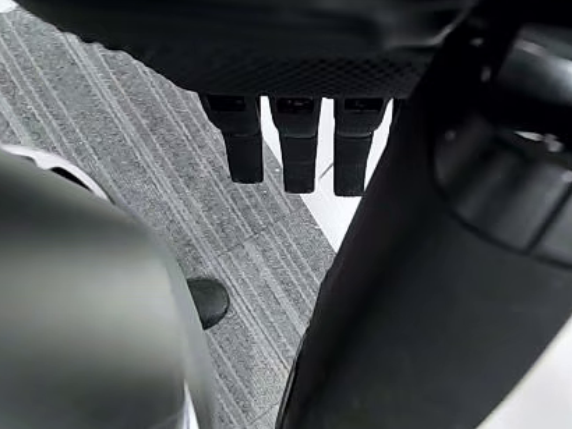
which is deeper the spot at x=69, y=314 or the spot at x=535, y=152 the spot at x=69, y=314
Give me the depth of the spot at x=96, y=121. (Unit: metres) approx. 0.580 meters
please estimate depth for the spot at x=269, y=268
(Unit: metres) approx. 0.576 meters
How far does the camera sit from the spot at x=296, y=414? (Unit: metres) approx. 0.063 meters
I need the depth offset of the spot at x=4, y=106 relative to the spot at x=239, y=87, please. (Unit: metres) approx. 0.481 meters
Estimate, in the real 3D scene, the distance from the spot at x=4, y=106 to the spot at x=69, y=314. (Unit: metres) approx. 0.543 meters
